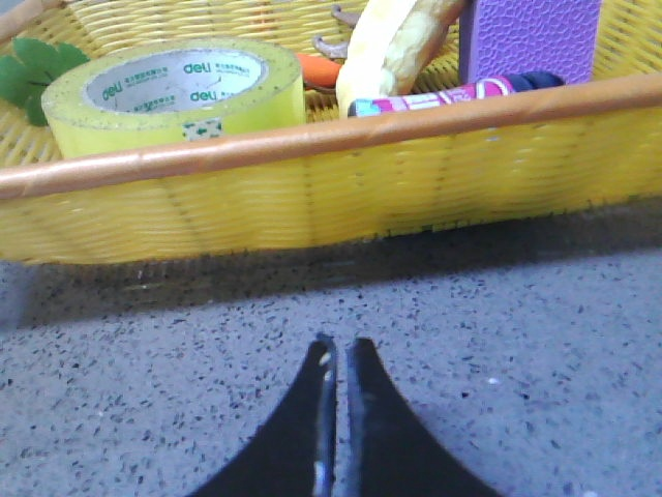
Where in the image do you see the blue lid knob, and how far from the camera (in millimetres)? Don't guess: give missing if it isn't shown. missing
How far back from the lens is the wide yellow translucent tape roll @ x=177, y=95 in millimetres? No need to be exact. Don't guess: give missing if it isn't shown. 270 mm.
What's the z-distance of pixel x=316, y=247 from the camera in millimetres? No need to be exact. 210 mm.
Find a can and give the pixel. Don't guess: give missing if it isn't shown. missing
